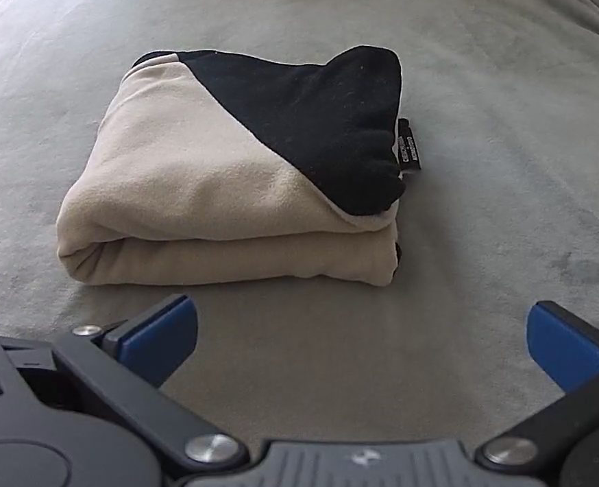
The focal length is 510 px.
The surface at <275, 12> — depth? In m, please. It's about 0.436 meters away.
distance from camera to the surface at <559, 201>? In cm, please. About 26.6 centimeters.
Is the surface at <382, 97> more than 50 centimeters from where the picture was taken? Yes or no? No.
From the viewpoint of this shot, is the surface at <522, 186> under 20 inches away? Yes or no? Yes.
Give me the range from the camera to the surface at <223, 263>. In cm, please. That's 25.5 centimeters.
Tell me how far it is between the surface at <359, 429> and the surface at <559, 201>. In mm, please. About 170 millimeters apart.
